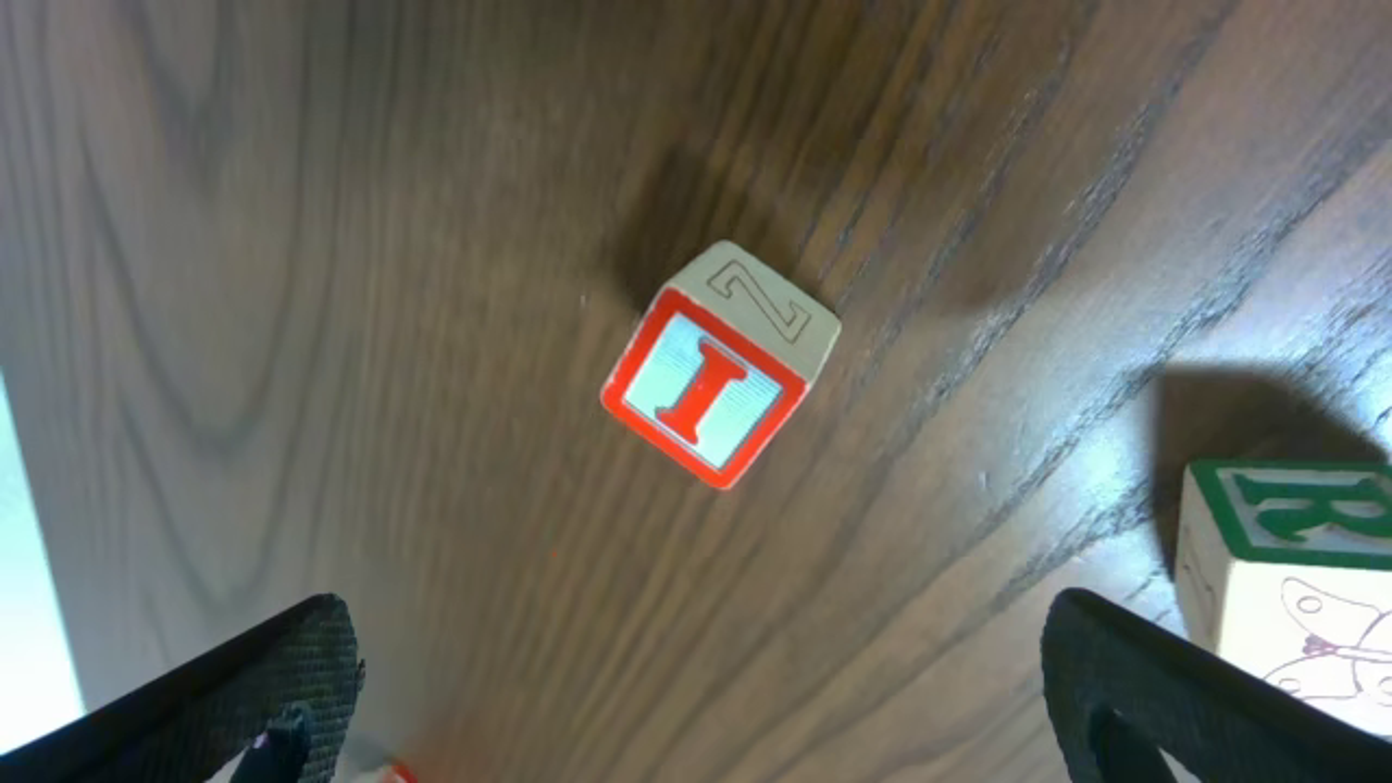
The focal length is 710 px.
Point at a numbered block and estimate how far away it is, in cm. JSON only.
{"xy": [723, 359], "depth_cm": 11.6}
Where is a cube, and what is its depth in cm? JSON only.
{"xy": [1284, 557], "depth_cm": 10.0}
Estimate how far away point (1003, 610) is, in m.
0.155
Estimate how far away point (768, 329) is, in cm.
12.0
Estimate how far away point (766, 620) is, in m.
0.181
